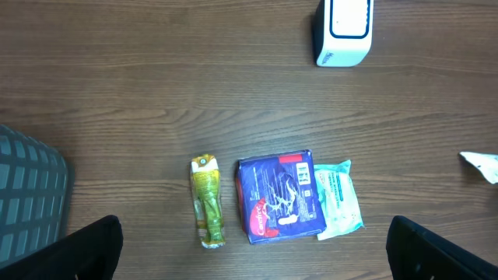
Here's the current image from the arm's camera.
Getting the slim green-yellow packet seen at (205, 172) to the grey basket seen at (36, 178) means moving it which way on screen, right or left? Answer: Left.
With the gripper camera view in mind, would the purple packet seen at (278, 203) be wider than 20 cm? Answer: No.
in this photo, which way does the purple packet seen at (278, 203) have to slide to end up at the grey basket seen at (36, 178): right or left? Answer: Left.
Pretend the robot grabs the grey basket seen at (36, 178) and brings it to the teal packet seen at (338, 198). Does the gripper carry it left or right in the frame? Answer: Right.
